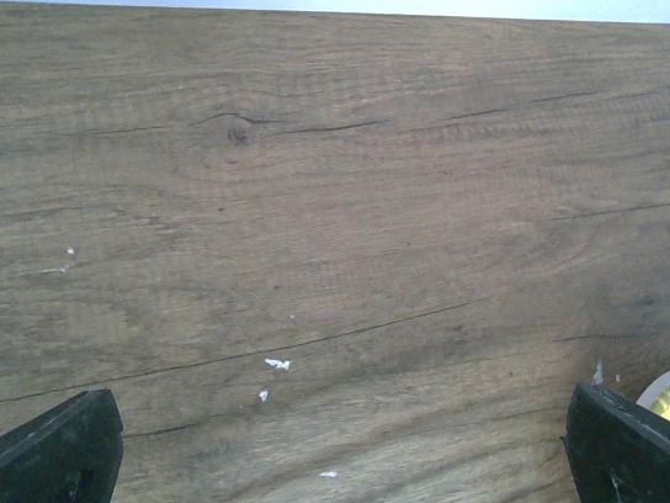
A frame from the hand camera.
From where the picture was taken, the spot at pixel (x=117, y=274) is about 27 cm away.
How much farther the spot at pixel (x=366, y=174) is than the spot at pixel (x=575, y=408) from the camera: 24 cm.
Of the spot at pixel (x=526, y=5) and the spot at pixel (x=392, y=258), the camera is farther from the spot at pixel (x=526, y=5).
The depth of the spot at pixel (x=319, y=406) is 29 cm.
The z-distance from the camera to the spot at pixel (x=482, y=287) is 34 cm.
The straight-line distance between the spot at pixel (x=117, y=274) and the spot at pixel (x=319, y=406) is 14 cm.
